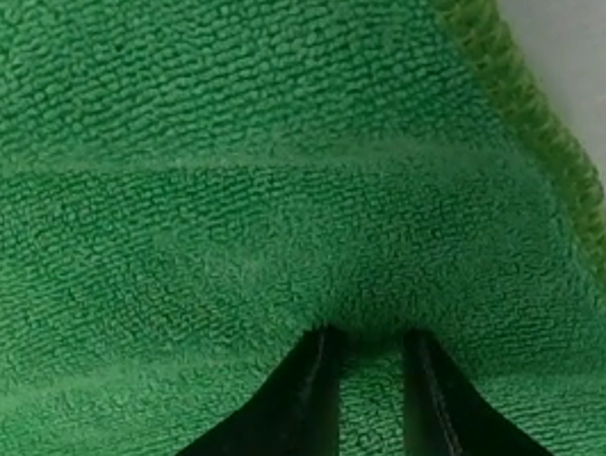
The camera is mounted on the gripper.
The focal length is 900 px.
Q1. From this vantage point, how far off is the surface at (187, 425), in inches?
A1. Roughly 6.4 in from the viewpoint.

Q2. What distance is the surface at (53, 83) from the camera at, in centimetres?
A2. Close to 11.7 cm.

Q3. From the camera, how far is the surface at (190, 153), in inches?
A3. It's roughly 4.8 in from the lens.

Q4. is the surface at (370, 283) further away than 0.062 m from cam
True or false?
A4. True

